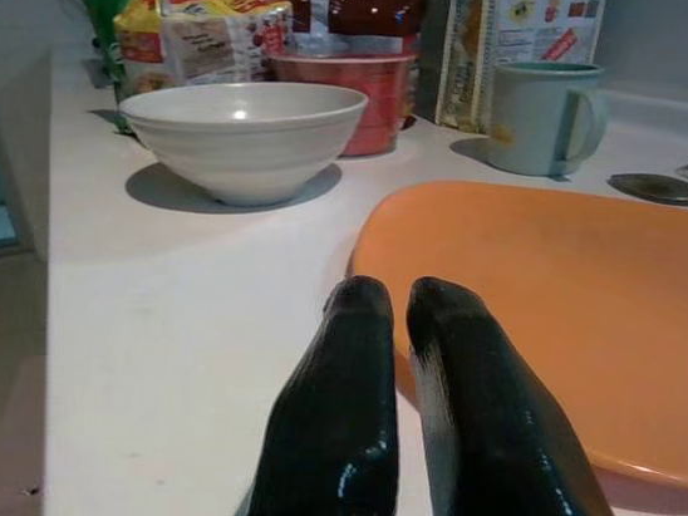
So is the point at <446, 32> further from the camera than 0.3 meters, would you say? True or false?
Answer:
true
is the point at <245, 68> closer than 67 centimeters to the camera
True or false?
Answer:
true
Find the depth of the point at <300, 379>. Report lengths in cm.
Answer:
around 6.8 centimeters
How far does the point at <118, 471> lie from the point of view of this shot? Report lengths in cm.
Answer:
around 15.3 centimeters
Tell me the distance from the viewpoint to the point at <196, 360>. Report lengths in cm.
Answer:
around 20.0 centimeters
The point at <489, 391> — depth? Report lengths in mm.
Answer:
around 66 millimeters
